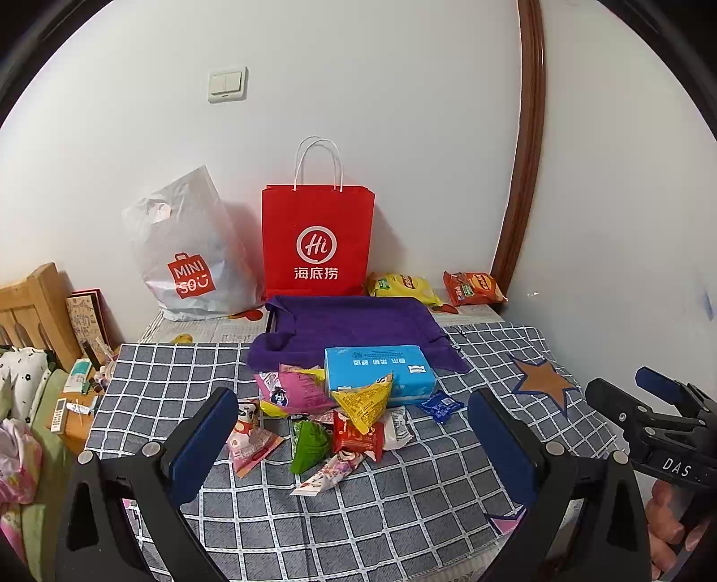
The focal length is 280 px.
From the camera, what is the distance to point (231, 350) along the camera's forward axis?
464 millimetres

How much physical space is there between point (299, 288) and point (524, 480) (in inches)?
23.03

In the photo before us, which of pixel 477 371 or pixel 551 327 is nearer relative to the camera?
pixel 477 371

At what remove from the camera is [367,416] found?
31.1 cm

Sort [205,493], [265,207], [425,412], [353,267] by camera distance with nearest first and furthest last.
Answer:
[205,493] → [425,412] → [265,207] → [353,267]

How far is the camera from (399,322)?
0.602m

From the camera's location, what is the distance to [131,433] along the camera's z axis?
0.271m

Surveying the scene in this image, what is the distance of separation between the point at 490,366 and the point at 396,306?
0.258m

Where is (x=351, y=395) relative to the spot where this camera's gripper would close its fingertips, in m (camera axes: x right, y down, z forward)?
(-0.002, 0.070, 0.203)

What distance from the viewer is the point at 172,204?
385mm

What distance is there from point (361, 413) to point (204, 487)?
21.9cm

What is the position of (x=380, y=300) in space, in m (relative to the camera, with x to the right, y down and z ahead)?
(0.063, -0.025, 0.635)

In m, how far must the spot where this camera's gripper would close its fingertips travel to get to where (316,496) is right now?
0.224

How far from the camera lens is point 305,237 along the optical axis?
551 mm

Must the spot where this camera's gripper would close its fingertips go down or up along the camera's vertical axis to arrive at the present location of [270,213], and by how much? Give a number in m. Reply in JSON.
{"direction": "up", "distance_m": 0.230}

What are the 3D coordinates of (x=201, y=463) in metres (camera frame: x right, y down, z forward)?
(-0.049, 0.050, 0.070)

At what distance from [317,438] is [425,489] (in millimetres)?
148

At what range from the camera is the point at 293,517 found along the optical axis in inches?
8.98

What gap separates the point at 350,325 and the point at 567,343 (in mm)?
566

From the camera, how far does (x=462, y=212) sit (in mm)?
696

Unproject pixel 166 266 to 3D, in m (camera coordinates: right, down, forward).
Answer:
(-0.387, -0.093, 0.473)

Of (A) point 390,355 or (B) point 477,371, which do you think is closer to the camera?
(A) point 390,355

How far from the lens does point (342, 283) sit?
2.027 feet

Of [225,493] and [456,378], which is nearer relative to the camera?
[225,493]

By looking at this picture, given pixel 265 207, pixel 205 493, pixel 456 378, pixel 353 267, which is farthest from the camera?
pixel 353 267

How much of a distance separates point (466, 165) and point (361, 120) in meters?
0.304

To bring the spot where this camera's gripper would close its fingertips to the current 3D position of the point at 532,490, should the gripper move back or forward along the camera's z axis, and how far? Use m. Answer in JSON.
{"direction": "back", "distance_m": 0.077}
